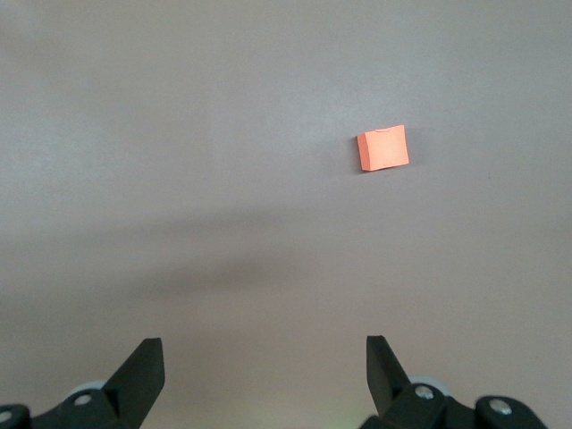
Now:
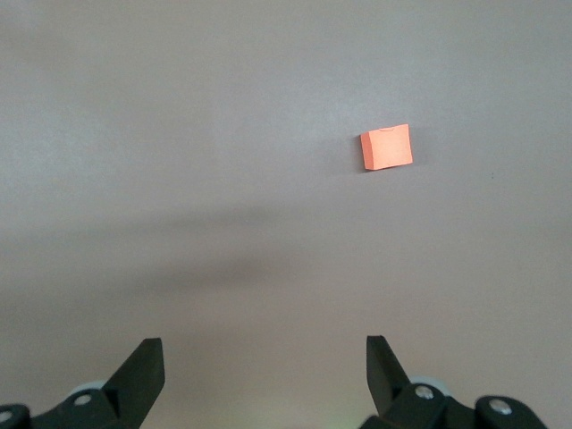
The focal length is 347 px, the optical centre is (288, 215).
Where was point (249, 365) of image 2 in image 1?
[249, 367]
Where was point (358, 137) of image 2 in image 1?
[355, 138]
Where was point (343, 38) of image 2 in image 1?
[339, 40]
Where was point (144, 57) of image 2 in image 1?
[141, 61]
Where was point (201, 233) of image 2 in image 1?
[200, 235]
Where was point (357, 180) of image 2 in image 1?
[354, 181]
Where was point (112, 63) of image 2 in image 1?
[109, 68]
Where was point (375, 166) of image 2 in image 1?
[372, 167]
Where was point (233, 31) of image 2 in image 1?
[230, 34]
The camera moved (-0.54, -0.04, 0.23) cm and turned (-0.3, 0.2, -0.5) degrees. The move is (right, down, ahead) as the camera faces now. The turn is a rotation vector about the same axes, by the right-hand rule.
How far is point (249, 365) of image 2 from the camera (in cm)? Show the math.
Same point in image 1: (249, 367)
Lens distortion: small
With the camera's turn undone = (249, 367) rotated by (0.3, -0.2, 0.5) degrees = (247, 365)
Parallax in x = 247 − 249 = -2 px, too small to triangulate
Estimated depth ≈ 64.2 cm
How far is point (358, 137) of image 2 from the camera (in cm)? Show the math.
Same point in image 1: (355, 138)
Lens distortion: small
With the camera's turn undone = (355, 138) rotated by (0.3, -0.2, 0.5) degrees = (354, 137)
Parallax in x = 354 − 358 = -4 px, too small to triangulate
Estimated depth ≈ 58.3 cm
